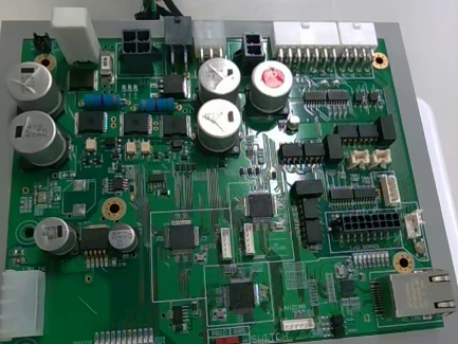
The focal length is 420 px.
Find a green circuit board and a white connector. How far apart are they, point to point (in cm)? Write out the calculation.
Green circuit board: pixel (159, 294), depth ≈ 16.1 cm
White connector: pixel (21, 304), depth ≈ 14.6 cm
Difference in the image plane ≈ 4.6 cm
Depth difference = 16.1 − 14.6 = 1.5 cm
Distance = √(difference in the image plane² + depth difference²) = √(4.6² + 1.5²) = 4.8 cm
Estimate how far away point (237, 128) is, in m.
0.166
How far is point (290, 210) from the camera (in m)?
0.175
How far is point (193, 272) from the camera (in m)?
0.164
